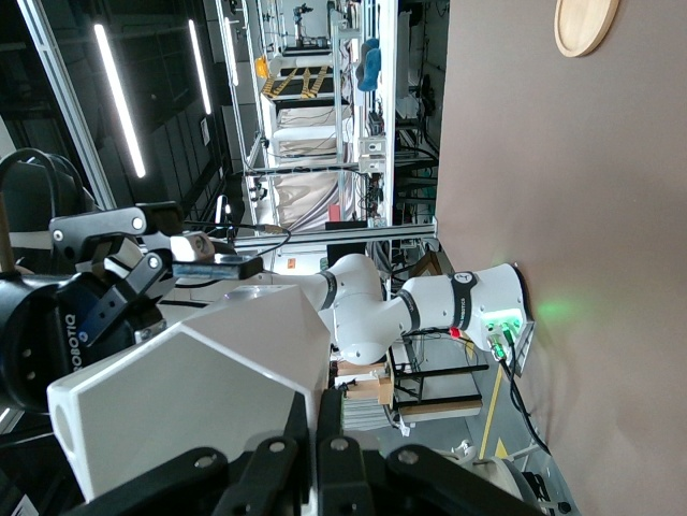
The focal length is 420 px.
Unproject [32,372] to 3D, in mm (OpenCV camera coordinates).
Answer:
(-194, 70, 254)

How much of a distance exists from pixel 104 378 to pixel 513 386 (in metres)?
0.919

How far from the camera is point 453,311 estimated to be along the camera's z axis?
0.873m

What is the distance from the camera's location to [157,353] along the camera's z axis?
16.3 centimetres

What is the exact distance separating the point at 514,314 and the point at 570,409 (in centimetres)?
20.4

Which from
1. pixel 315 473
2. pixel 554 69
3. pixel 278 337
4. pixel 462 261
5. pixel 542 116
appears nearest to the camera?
pixel 315 473

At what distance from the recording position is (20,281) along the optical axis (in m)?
0.256

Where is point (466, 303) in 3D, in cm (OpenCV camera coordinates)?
(25.2, 9.2, 87.3)

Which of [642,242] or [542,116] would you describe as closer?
[642,242]

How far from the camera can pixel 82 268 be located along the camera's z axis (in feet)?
0.856

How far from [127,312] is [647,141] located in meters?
0.601

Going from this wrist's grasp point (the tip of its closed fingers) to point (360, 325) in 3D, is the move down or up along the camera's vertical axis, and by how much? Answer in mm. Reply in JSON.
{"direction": "down", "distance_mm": 62}

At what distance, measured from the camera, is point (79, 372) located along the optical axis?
0.519 feet

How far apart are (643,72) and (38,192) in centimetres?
65.9

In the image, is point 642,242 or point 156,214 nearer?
point 156,214

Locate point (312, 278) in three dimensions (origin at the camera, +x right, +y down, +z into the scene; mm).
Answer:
(-62, 36, 775)

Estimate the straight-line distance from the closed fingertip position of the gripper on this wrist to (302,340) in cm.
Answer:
2.8

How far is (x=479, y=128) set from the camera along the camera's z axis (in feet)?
3.560

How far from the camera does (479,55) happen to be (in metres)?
1.051

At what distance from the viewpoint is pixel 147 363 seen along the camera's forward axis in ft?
0.525

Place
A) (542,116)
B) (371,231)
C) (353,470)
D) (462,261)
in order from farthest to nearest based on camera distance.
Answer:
(371,231) > (462,261) > (542,116) > (353,470)

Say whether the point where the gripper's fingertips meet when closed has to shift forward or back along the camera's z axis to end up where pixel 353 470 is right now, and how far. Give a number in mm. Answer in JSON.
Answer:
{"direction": "back", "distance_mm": 60}

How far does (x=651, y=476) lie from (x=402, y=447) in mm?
634

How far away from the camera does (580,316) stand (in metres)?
0.689

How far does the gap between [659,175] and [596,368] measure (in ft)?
1.027

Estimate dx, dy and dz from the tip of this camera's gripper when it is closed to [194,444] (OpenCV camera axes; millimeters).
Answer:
(-55, 21, 16)

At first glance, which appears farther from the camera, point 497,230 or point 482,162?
point 482,162
